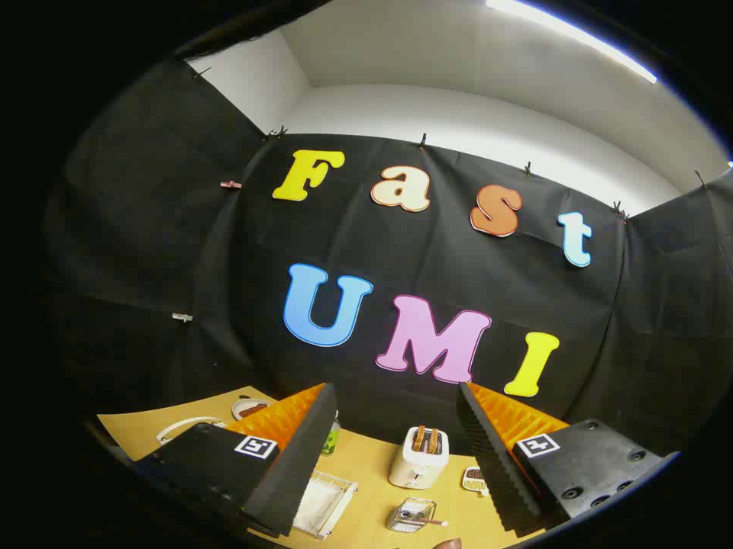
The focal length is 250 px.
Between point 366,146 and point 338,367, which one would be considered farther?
point 366,146

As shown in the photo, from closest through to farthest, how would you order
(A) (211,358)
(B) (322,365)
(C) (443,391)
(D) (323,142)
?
1. (C) (443,391)
2. (B) (322,365)
3. (A) (211,358)
4. (D) (323,142)

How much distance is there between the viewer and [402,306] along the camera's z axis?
2.738 ft

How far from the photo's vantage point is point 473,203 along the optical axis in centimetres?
87.3

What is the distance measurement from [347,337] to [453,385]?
423mm

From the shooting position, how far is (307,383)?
84.1cm

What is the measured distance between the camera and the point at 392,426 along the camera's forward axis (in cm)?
74.8

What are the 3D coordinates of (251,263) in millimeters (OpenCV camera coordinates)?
(-484, -56, 972)

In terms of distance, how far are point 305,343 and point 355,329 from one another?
20.5 centimetres

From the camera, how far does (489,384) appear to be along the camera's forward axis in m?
0.724

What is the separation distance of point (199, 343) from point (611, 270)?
188.0cm

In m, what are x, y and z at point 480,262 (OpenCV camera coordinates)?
(0.402, -0.051, 0.820)

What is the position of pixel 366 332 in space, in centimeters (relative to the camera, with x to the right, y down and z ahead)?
(-0.2, 22.9, 83.7)

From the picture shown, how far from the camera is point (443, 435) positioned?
0.558 metres

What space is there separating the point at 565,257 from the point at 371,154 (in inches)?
37.58

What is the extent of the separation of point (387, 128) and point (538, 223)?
869 mm

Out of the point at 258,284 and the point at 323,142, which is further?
the point at 323,142

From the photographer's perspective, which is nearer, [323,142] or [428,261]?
[428,261]

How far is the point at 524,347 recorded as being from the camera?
72.7cm

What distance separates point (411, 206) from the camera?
36.18 inches

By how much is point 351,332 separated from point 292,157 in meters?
0.955

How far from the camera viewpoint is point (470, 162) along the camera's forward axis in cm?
91.4

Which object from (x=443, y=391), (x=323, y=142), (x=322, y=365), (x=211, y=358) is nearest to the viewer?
(x=443, y=391)
